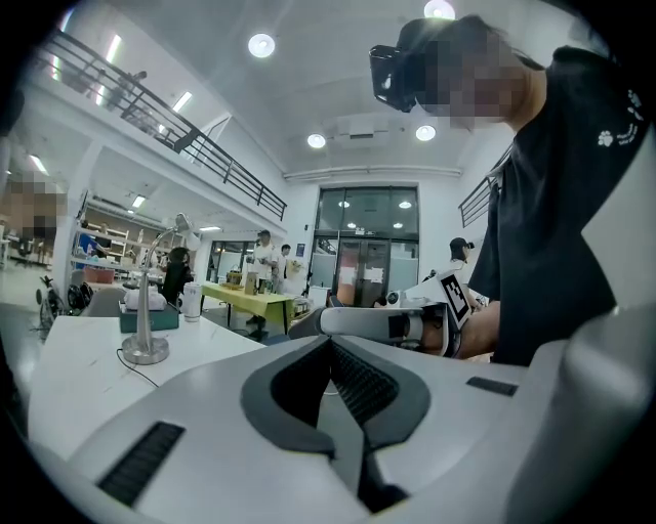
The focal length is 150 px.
Q1. How far are the mezzanine railing at (x=200, y=149) and the spot at (x=433, y=256) from each other, in meters?
A1. 6.44 m

Q2. Roughly how much farther back than the spot at (x=429, y=287) is the mezzanine railing at (x=200, y=149), in meters?
A2. 2.19 m

Q3. What distance separates the spot at (x=433, y=256) from the camera, in meters?
A3. 4.00 m

Q4. Estimate how far from the lens the spot at (x=386, y=222) is. Report lengths in meters.
A4. 4.74 m

Q5. Say the depth of the spot at (x=321, y=186). Report lengths in meters.
A5. 5.37 m

Q6. Distance of the spot at (x=395, y=229) from the lens, in meters?
A6. 4.63 m

